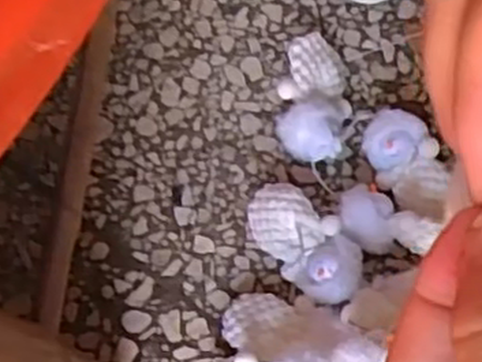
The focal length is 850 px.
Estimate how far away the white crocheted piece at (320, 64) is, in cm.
57.1
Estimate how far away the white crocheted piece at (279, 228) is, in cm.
54.0
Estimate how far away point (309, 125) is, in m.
0.542
